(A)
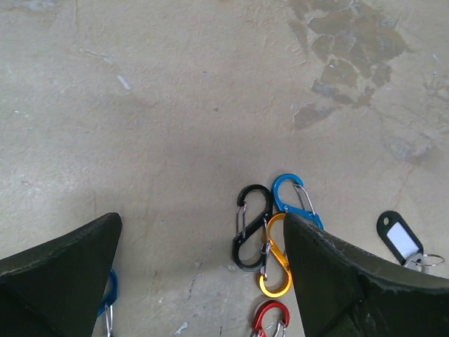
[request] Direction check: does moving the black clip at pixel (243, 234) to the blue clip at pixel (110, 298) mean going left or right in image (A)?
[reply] left
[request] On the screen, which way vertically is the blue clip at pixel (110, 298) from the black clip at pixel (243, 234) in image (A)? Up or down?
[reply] down
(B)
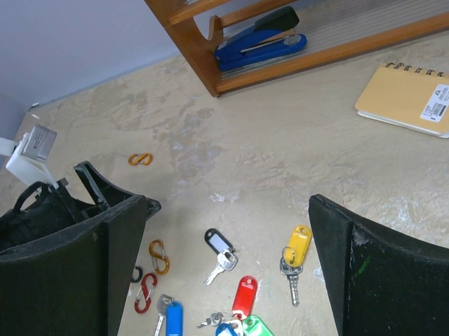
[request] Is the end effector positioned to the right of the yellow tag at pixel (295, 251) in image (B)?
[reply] no
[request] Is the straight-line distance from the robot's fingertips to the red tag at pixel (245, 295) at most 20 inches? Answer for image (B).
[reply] yes
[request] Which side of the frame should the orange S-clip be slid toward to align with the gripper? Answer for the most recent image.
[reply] right
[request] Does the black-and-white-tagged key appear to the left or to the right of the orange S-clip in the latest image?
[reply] right
